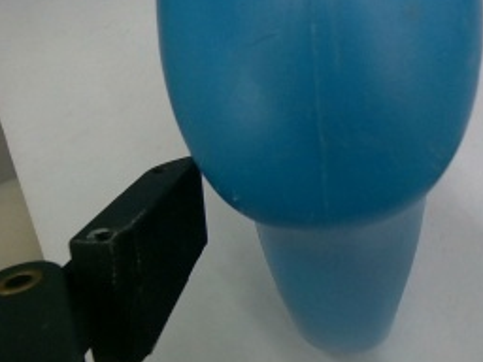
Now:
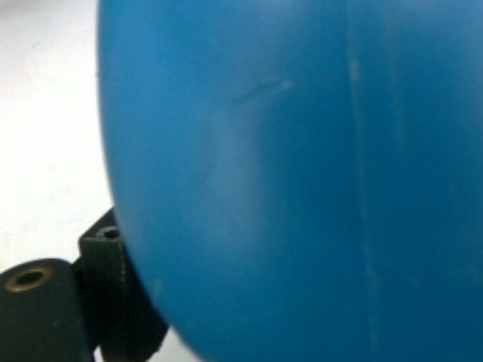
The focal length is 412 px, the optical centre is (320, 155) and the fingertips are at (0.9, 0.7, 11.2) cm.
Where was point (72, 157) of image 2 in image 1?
[88, 104]
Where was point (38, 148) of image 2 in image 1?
[57, 95]
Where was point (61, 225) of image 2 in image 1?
[83, 164]
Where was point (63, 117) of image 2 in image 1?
[77, 67]
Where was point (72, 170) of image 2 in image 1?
[89, 116]
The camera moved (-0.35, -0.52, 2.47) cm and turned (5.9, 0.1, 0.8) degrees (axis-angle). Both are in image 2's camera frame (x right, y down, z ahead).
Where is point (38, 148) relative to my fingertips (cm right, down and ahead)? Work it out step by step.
Same point in image 1: (57, 95)
Lens distortion: small
Without the rotation = (57, 95) rotated by (-5.9, -0.1, -0.8) degrees = (58, 141)
Parallax in x = 58 - 38 = 20 px
Pixels from centre = 58 - 320 = -262 px
Depth = (focal length * move right - pixels from centre * move ahead) / parallax = (412 * (-0.35) - (-262) * 2.47) / 20 = (-144.2 - (-647.14)) / 20 = 502.94 / 20 = 25.1 cm
Right of the camera = (x - centre x) * depth / focal length = (38 - 320) * 25.1 / 412 = -17.2 cm
Down from the camera = (y - centre y) * depth / focal length = (148 - 155) * 25.1 / 412 = -0.4 cm
From the fingertips = (right, down, depth) - fingertips = (-17.2, -0.4, 25.1) - (0.9, 0.7, 11.2) = (-18.1, -1.1, 13.9) cm
Between the fingers? no
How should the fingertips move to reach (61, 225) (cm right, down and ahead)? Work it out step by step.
Same point in image 1: (83, 164)
Lens distortion: small
Without the rotation = (83, 164) rotated by (-5.9, -0.1, -0.8) degrees = (81, 210)
Parallax in x = 81 - 61 = 20 px
Pixels from centre = 81 - 320 = -239 px
Depth = (focal length * move right - pixels from centre * move ahead) / parallax = (412 * (-0.35) - (-239) * 2.47) / 20 = (-144.2 - (-590.33)) / 20 = 446.13 / 20 = 22.3 cm
Right of the camera ~ -14.2 cm
Down from the camera ~ 3.8 cm
From the fingertips = (right, down, depth) - fingertips = (-14.2, 3.8, 22.3) - (0.9, 0.7, 11.2) = (-15.1, 3.1, 11.1) cm
Between the fingers? no
